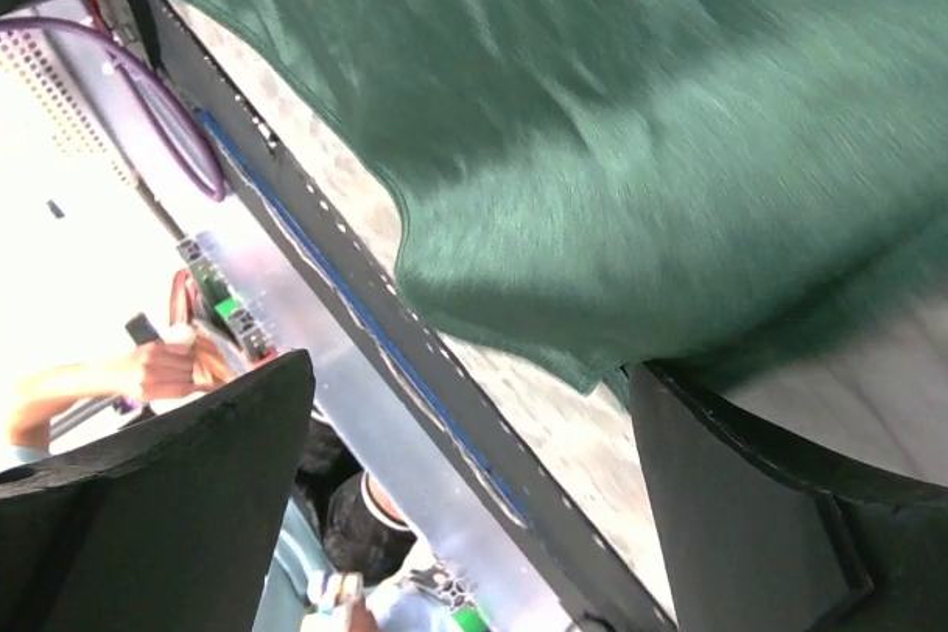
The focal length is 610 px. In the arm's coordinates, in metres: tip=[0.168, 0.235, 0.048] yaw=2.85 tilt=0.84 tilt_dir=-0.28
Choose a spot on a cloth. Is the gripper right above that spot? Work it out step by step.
Cloth: at (681, 143)
Where the gripper would land: (523, 327)
Gap right in the image ≈ 0.021 m
Gap up in the image ≈ 0.061 m
Image right, in the arm's axes = (cos(yaw), sin(yaw)) = (cos(2.85), sin(2.85)) = (-0.958, 0.287)
Image up, in the arm's axes = (-sin(yaw), cos(yaw)) = (-0.287, -0.958)
Move = gap right × image right + gap up × image up = 0.021 × (-0.958, 0.287) + 0.061 × (-0.287, -0.958) = (-0.038, -0.052) m
Target = tip + move = (0.168, 0.235) + (-0.038, -0.052) = (0.130, 0.183) m
Distance to move = √((-0.038)² + (-0.052)²) = 0.064 m
Lined up (within 0.02 m)? 0.064 ≥ 0.02, so no
